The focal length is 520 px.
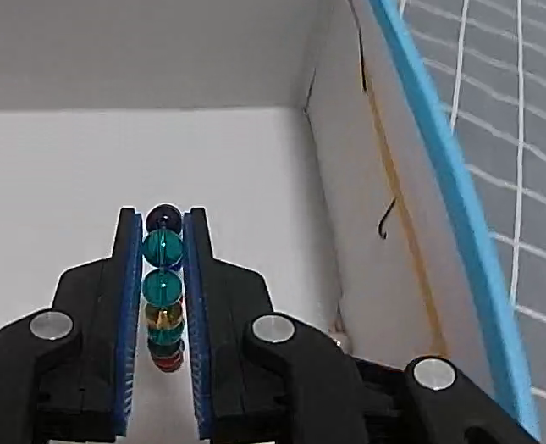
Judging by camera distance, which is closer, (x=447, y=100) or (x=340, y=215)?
(x=340, y=215)

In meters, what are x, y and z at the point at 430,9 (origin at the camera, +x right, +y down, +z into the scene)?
(0.128, -0.155, 0.369)

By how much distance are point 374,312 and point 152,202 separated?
0.393 ft

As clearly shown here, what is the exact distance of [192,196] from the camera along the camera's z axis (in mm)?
258

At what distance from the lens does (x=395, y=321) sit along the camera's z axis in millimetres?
182

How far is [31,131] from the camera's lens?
25.9cm

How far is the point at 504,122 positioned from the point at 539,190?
5.3 cm

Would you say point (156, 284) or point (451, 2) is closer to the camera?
point (156, 284)

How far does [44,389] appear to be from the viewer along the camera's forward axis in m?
0.068

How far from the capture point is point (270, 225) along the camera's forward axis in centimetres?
25.7

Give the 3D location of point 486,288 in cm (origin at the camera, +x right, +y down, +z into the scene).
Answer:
(5.5, 1.9, 12.6)

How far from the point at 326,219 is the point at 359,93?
0.077 metres

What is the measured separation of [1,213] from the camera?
0.235 m

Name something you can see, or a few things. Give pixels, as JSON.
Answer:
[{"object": "glass bracelet", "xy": [163, 282]}]

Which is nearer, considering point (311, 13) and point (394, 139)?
point (394, 139)

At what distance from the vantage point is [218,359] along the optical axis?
0.256ft

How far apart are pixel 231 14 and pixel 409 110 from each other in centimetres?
11.2

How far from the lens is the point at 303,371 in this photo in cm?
7.4
